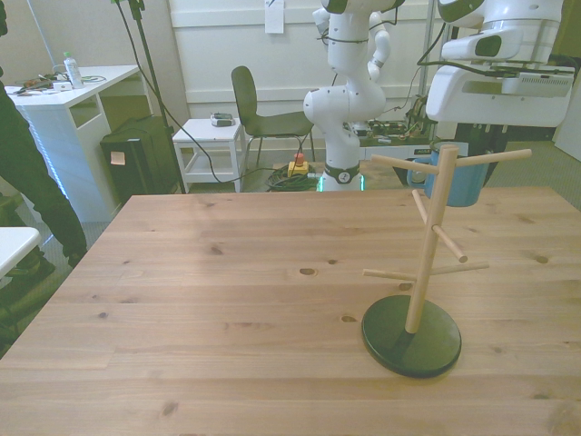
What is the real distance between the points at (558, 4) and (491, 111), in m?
0.134
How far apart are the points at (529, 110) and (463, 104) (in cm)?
10.1
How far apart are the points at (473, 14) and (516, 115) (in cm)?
15.3
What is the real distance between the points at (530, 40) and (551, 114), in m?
0.123
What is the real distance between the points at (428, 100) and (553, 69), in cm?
16.4
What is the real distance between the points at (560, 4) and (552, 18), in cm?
2.2
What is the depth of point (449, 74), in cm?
46.0
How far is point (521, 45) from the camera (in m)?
0.438
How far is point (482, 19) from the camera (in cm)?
51.5
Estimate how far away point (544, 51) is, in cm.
44.2
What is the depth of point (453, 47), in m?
0.465
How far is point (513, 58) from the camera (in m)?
0.446
